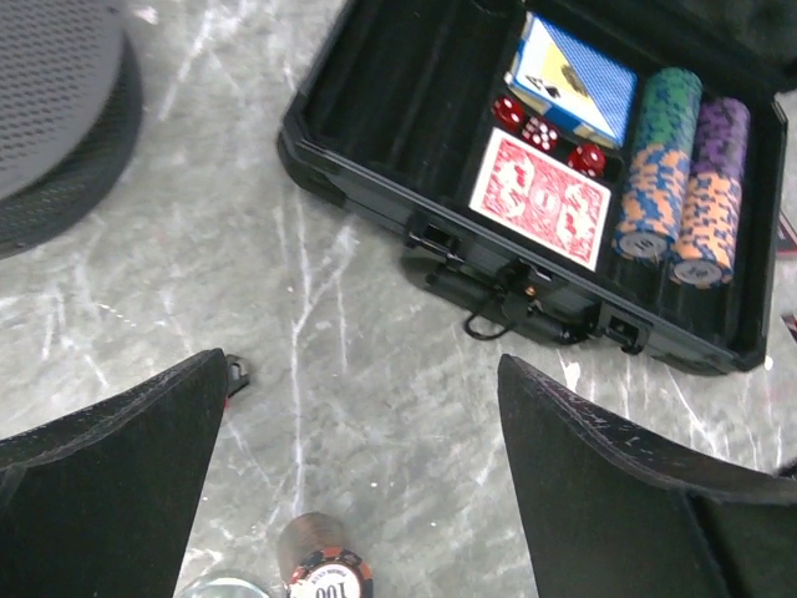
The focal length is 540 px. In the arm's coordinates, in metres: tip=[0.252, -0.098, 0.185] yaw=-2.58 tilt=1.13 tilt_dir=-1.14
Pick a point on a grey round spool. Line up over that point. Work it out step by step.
Grey round spool: at (0, 96)
Spot straight below the gripper: (291, 395)
Error right in the image ≈ -0.142 m
Error up in the image ≈ 0.122 m
Image right, in the arm's axes = (cos(yaw), sin(yaw)) = (cos(-2.58), sin(-2.58)) = (-0.846, -0.533)
Image up, in the arm's axes = (-sin(yaw), cos(yaw)) = (0.533, -0.846)
Move = error right × image right + error up × image up = -0.142 × (-0.846, -0.533) + 0.122 × (0.533, -0.846) = (0.185, -0.028) m
Target = tip + move = (0.252, -0.098) + (0.185, -0.028) = (0.437, -0.126) m
Length of the move = √(0.185² + (-0.028)²) = 0.187 m
Lined up already (within 0.02 m)? 0.187 ≥ 0.02, so no
